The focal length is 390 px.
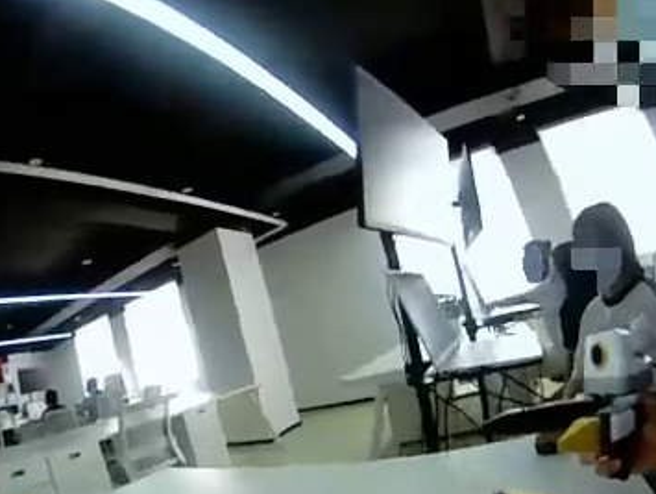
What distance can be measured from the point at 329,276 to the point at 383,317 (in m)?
0.98

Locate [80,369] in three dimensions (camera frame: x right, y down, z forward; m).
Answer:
(-4.178, 1.944, 5.396)

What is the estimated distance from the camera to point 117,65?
205.5cm

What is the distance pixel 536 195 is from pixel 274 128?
133.44 inches

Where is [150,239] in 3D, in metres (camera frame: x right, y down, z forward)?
(-2.248, -0.154, 4.643)

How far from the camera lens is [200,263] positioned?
490.0cm

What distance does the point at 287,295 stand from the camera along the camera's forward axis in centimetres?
584.5

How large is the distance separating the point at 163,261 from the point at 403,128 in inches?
207.95

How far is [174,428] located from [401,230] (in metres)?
2.70

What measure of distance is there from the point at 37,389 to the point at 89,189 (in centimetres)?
334.0

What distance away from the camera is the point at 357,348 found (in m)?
5.34

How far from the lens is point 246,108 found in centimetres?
306.1

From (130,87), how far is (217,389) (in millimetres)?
3790

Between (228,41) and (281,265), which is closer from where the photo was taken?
(228,41)

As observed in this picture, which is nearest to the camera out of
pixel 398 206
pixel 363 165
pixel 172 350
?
pixel 363 165

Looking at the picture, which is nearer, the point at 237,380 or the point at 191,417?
the point at 191,417

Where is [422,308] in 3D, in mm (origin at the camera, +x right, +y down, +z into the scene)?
(239, 145, 955)

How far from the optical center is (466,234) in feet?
5.92

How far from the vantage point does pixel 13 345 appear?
4.89 m

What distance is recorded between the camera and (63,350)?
5.32 meters

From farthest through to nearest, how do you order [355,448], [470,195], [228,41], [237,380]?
[237,380]
[355,448]
[228,41]
[470,195]

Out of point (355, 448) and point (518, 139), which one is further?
point (518, 139)

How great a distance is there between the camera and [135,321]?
6.21m
